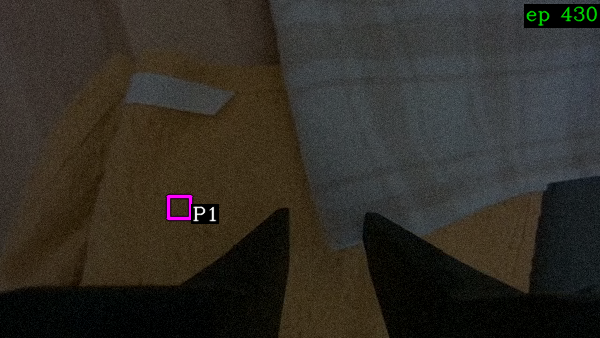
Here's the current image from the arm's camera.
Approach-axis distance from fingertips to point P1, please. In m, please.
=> About 0.016 metres
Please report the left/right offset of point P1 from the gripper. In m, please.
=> Left by 0.060 metres
